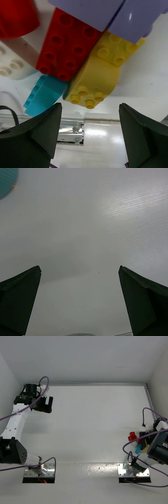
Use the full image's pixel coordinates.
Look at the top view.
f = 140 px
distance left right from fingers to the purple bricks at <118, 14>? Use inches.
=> right by 0.6 in
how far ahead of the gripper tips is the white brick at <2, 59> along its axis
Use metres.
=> 0.009 m
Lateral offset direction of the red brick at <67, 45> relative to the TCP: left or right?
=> left
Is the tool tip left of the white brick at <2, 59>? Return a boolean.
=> false
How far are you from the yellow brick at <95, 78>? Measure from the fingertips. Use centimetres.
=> 4.8 cm
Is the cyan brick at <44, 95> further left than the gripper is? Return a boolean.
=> true
